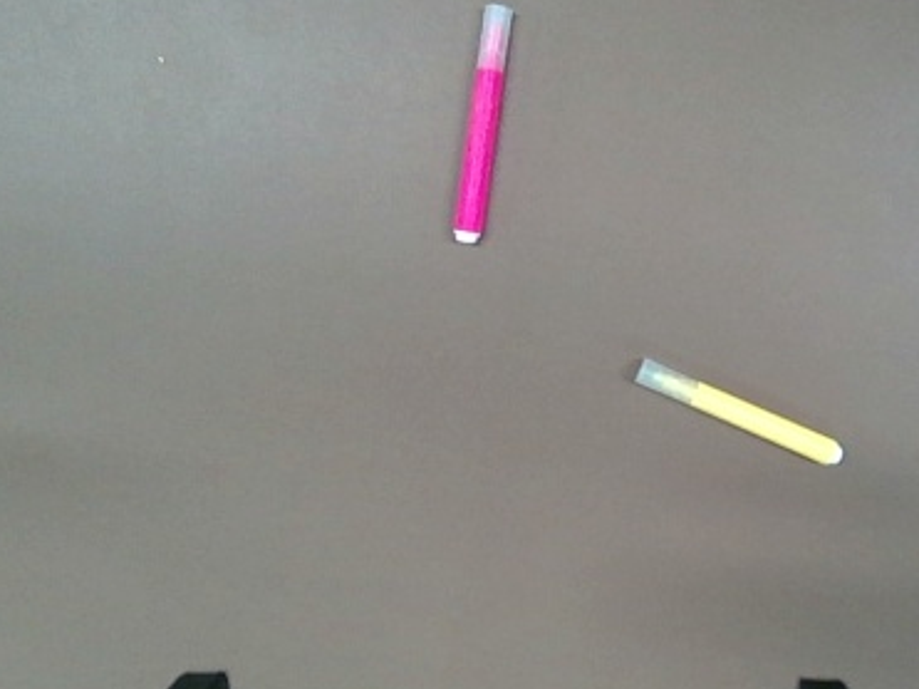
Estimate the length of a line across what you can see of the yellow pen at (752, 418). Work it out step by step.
Real size: about 13.2 cm
Edges: (641, 369), (840, 457)
Size in the image = sqrt((840 - 641)^2 + (457 - 369)^2) = 218 px
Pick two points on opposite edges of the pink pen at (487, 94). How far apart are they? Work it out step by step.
Real size: about 13.3 cm
Edges: (467, 241), (500, 5)
Size in the image = sqrt((500 - 467)^2 + (241 - 5)^2) = 238 px
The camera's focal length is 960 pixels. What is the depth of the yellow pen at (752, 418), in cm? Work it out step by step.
Distance = focal length * real size / size in the image = 960 * 13.2 / 218 = 58.1 cm
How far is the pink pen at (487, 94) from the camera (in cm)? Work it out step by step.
Distance = focal length * real size / size in the image = 960 * 13.3 / 238 = 53.6 cm
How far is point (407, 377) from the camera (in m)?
0.571
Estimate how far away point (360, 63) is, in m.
0.544
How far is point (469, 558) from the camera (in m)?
0.587
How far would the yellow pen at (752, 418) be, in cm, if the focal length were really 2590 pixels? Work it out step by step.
Distance = focal length * real size / size in the image = 2590 * 13.2 / 218 = 156.8 cm
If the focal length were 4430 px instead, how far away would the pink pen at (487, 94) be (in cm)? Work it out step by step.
Distance = focal length * real size / size in the image = 4430 * 13.3 / 238 = 247.6 cm
